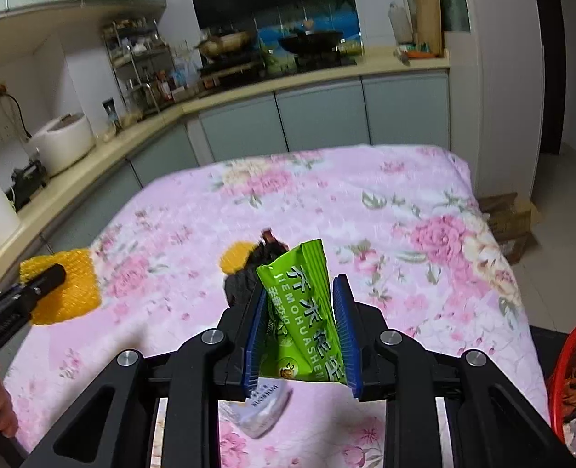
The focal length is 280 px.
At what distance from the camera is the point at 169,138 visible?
1062 millimetres

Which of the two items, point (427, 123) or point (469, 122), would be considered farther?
point (427, 123)

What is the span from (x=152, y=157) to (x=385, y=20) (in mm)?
1420

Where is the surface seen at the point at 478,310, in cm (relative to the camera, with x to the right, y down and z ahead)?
(16.1, 6.8, 19.6)

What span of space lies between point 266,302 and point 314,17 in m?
1.685

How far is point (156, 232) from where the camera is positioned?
1.425 ft

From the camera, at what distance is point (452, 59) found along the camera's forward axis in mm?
815

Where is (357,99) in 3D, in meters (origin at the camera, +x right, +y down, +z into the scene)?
(0.281, -0.542, 1.033)

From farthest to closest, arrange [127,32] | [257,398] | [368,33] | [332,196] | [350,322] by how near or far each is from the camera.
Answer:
[368,33] → [127,32] → [332,196] → [257,398] → [350,322]

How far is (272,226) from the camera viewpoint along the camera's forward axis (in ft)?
1.233

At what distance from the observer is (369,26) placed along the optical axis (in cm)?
122.9

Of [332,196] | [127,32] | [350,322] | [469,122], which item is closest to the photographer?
[350,322]

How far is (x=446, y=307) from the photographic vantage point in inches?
8.34

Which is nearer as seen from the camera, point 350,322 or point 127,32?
point 350,322

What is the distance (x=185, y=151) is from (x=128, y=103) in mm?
522

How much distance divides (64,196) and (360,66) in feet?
3.659

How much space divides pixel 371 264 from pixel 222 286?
16.3 centimetres

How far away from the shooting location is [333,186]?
1.357ft

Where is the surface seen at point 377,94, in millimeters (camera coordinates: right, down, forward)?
(357, -563, 1003)

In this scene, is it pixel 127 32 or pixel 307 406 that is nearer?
pixel 307 406

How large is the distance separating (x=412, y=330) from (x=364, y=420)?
0.279ft

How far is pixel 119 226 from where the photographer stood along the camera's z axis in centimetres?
48.7

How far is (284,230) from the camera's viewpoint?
1.191 feet
